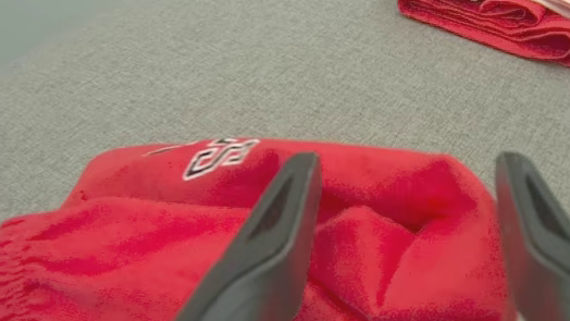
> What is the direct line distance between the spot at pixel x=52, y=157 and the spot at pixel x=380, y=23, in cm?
19 centimetres.
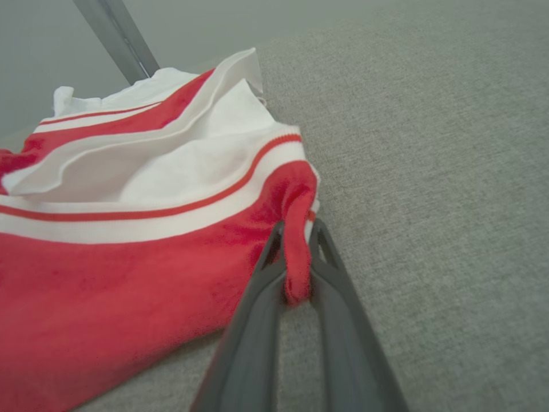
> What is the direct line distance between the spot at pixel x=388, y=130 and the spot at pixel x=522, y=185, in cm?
7 centimetres.
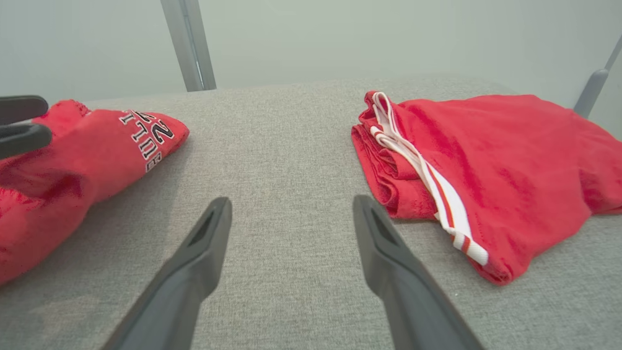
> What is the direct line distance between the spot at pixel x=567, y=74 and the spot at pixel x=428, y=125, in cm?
77 centimetres.
